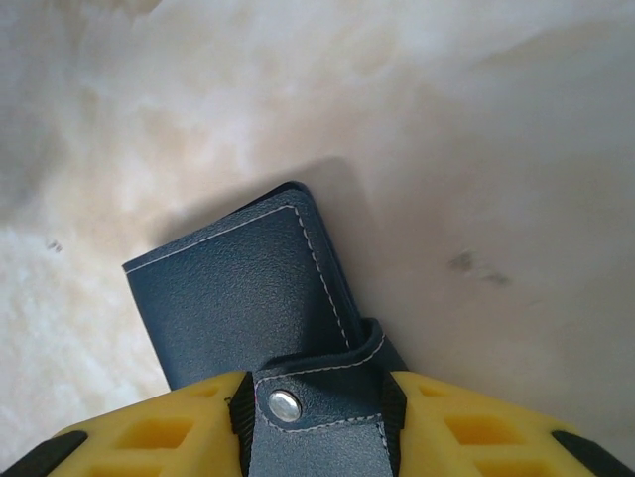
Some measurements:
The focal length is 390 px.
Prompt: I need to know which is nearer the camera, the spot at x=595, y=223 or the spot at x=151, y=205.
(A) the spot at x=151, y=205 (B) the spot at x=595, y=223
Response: B

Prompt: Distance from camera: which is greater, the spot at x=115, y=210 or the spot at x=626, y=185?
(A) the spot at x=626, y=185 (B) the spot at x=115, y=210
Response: B

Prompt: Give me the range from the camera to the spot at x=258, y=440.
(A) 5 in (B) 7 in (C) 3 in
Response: A

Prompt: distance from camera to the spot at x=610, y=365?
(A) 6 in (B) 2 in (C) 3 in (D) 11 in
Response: C

